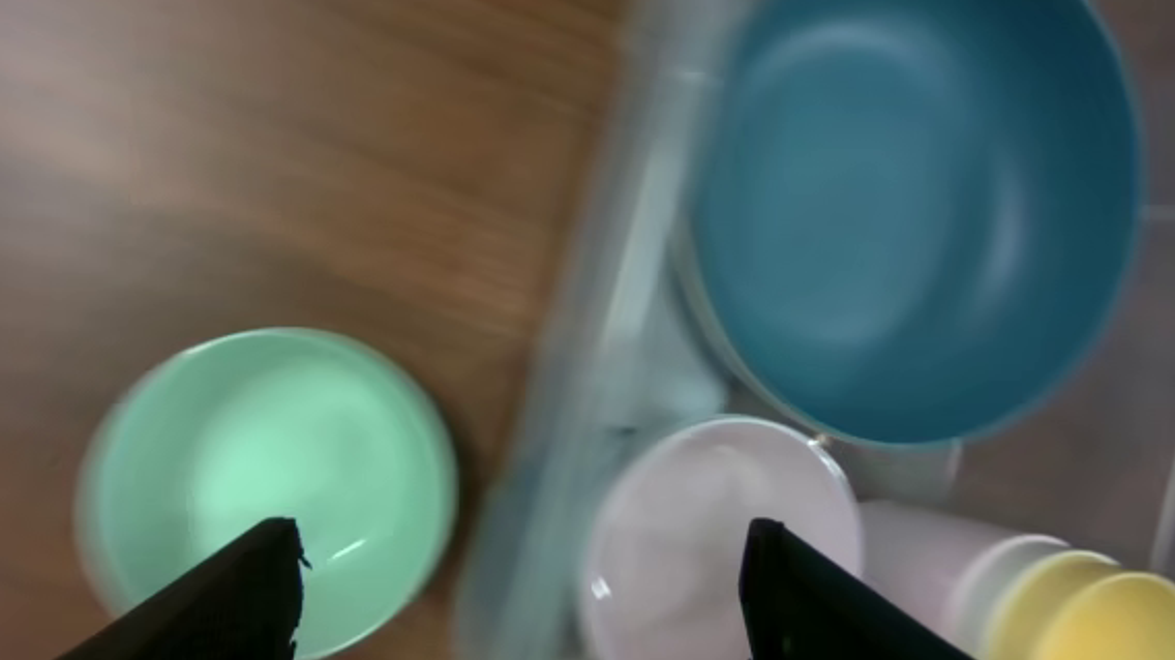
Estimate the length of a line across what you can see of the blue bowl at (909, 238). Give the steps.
Real size ≈ 17.5 cm
Opposite edges: (715, 131), (1132, 245)
Size in pixels = √((1132 - 715)² + (245 - 131)²) = 432 px
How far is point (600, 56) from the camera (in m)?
0.302
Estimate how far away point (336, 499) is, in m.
0.279
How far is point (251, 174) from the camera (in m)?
0.269
